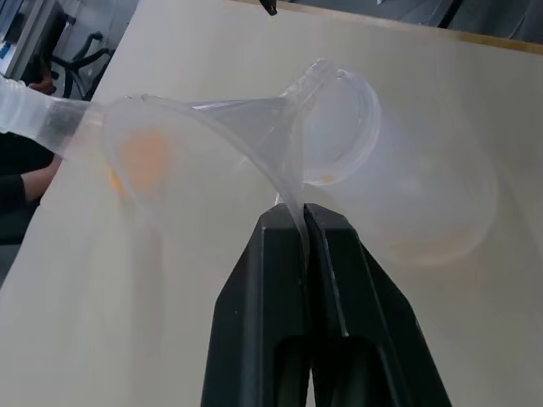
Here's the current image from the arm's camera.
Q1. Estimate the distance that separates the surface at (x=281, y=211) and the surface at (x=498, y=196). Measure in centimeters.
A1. around 18.4 cm

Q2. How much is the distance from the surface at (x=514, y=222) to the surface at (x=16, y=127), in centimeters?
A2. around 35.6 cm

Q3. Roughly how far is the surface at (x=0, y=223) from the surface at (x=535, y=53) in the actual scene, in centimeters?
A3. around 99.3 cm

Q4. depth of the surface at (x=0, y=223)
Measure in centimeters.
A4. around 86.1 cm

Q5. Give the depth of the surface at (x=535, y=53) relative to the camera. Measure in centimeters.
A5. around 23.0 cm

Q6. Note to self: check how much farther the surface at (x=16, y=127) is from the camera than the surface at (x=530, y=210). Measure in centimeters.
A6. around 10.1 cm

